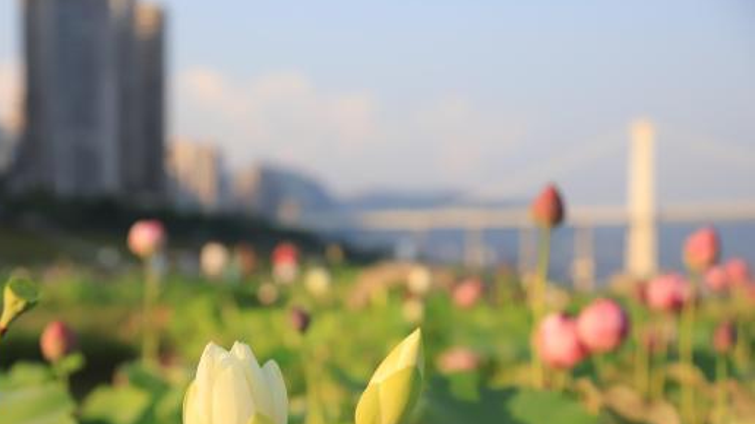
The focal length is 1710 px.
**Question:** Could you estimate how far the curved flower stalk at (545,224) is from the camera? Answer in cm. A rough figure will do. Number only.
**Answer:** 367

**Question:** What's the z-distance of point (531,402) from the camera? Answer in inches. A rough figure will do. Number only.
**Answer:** 140

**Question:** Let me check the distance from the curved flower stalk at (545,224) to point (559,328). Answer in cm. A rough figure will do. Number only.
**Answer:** 23

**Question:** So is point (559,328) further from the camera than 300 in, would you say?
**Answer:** No.

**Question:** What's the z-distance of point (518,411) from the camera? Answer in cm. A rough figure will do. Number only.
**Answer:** 355

